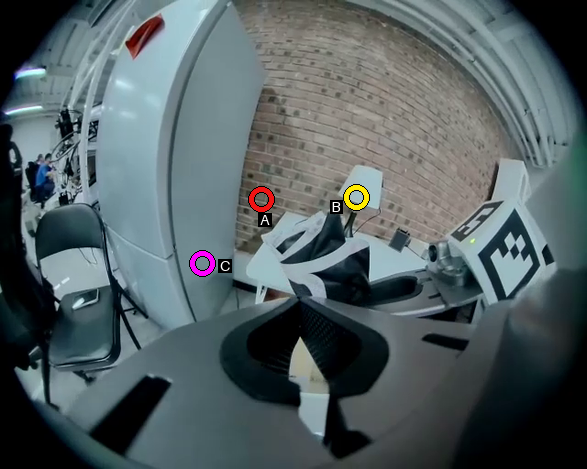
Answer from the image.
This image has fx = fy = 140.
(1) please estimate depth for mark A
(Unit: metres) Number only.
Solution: 0.850
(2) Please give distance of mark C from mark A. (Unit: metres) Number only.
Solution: 0.499
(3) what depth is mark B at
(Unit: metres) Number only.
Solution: 0.578
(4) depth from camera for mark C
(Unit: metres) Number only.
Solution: 0.560
